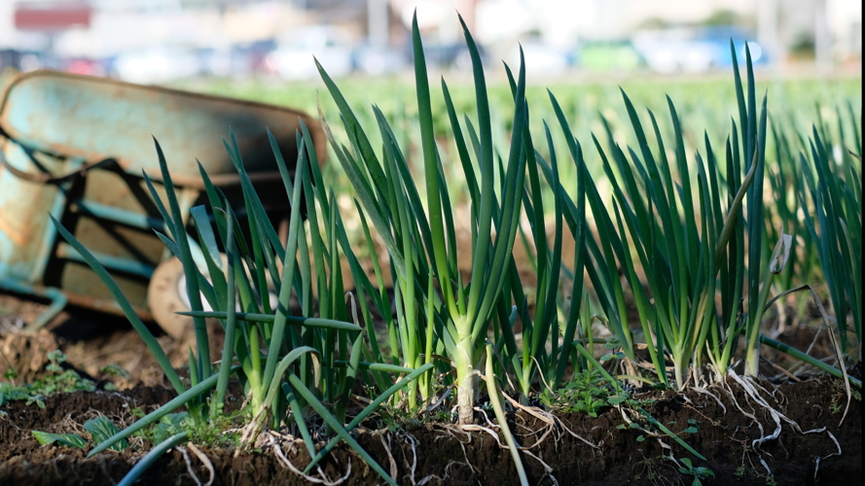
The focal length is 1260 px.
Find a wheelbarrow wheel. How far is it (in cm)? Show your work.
Location: (176, 297)
Edge pixels: (149, 295), (276, 303)
Apparent size = sqrt((276 - 149)**2 + (303 - 295)**2) = 127 px
Physical size ~ 28.0 cm
Distance from the camera = focal length * physical size / apparent size = 1260 * 28.0 / 127 = 277.8 cm
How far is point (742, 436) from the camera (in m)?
1.899
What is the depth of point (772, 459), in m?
1.884
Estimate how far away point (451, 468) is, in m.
1.800
